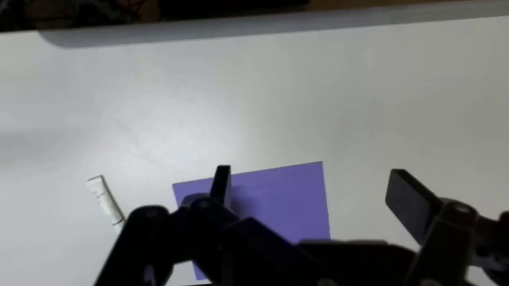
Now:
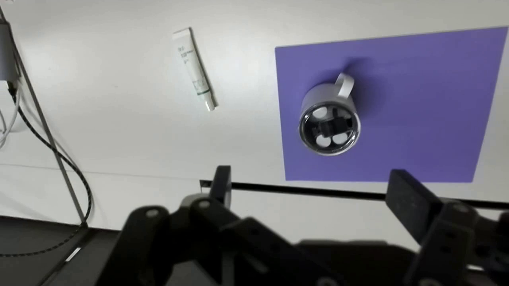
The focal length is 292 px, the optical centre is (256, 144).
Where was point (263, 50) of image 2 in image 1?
[163, 186]
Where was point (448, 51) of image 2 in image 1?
[291, 177]
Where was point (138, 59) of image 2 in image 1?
[56, 202]
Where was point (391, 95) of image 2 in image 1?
[263, 208]
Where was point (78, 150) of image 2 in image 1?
out of view
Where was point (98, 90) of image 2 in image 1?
[17, 230]
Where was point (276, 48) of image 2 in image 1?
[173, 184]
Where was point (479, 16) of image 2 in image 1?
[304, 155]
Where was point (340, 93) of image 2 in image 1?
hidden
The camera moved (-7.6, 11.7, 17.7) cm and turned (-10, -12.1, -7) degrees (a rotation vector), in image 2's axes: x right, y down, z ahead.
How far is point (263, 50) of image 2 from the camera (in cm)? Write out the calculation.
Same point in image 1: (163, 186)
Lens distortion: small
With the camera's turn undone = (163, 186) rotated by (10, 12.1, 7) degrees = (227, 127)
Disparity in y = 127 − 50 = 77 px
Pixels from centre = 127 − 144 = -17 px
Depth = (focal length × move down − pixels from centre × move ahead) ÷ disparity = (292 × 11.7 − (-17) × 17.7) ÷ 77 = (3416.4 − (-300.9)) ÷ 77 = 3717.3 ÷ 77 = 48.3 cm
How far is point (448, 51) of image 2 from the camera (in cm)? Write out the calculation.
Same point in image 1: (291, 177)
Lens distortion: small
With the camera's turn undone = (291, 177) rotated by (10, 12.1, 7) degrees = (354, 134)
Disparity in x = 354 − 448 = -94 px
Pixels from centre = 354 − 256 = 98 px
Depth = (focal length × move right − pixels from centre × move ahead) ÷ disparity = (292 × (-7.6) − 98 × 17.7) ÷ (-94) = (-2219.2 − 1734.6) ÷ (-94) = -3953.8 ÷ (-94) = 42.1 cm
